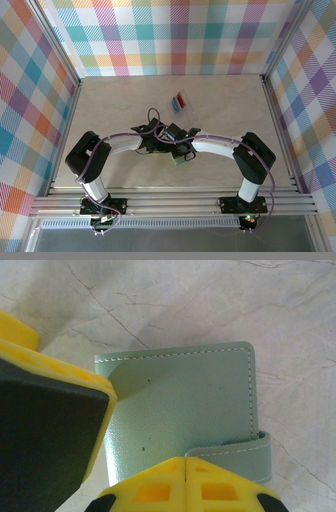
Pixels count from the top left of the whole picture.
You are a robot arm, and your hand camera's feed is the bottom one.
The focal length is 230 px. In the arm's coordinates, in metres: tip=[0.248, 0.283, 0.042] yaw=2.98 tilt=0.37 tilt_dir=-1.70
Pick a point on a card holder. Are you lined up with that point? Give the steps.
Card holder: pixel (184, 394)
Going straight down, the gripper lands at: (184, 457)
Gap right in the image ≈ -0.001 m
Gap up in the image ≈ 0.029 m
Image right, in the arm's axes = (cos(yaw), sin(yaw)) = (cos(2.98), sin(2.98)) = (-0.987, 0.161)
Image up, in the arm's axes = (-sin(yaw), cos(yaw)) = (-0.161, -0.987)
Move = gap right * image right + gap up * image up = -0.001 * (-0.987, 0.161) + 0.029 * (-0.161, -0.987) = (-0.004, -0.029) m
Goal = tip + move = (0.248, 0.283) + (-0.004, -0.029) = (0.244, 0.254) m
Distance to move = sqrt((-0.004)^2 + (-0.029)^2) = 0.029 m
Lined up (within 0.02 m)? 0.029 >= 0.02, so no
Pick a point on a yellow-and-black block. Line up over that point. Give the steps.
Yellow-and-black block: pixel (52, 429)
Going straight down, the gripper lands at: (184, 457)
Gap right in the image ≈ -0.030 m
Gap up in the image ≈ 0.029 m
Image right, in the arm's axes = (cos(yaw), sin(yaw)) = (cos(2.98), sin(2.98)) = (-0.987, 0.161)
Image up, in the arm's axes = (-sin(yaw), cos(yaw)) = (-0.161, -0.987)
Move = gap right * image right + gap up * image up = -0.030 * (-0.987, 0.161) + 0.029 * (-0.161, -0.987) = (0.025, -0.033) m
Goal = tip + move = (0.248, 0.283) + (0.025, -0.033) = (0.273, 0.250) m
Distance to move = sqrt(0.025^2 + (-0.033)^2) = 0.041 m
Lined up to begin with (within 0.02 m)? 0.041 >= 0.02, so no
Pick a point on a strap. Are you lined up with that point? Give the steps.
Strap: pixel (230, 455)
Going straight down, the gripper lands at: (184, 457)
Gap right in the image ≈ 0.020 m
Gap up in the image ≈ 0.002 m
Image right, in the arm's axes = (cos(yaw), sin(yaw)) = (cos(2.98), sin(2.98)) = (-0.987, 0.161)
Image up, in the arm's axes = (-sin(yaw), cos(yaw)) = (-0.161, -0.987)
Move = gap right * image right + gap up * image up = 0.020 * (-0.987, 0.161) + 0.002 * (-0.161, -0.987) = (-0.020, 0.001) m
Goal = tip + move = (0.248, 0.283) + (-0.020, 0.001) = (0.228, 0.284) m
Distance to move = sqrt((-0.020)^2 + 0.001^2) = 0.02002 m
Lined up (within 0.02 m)? 0.02002 >= 0.02, so no
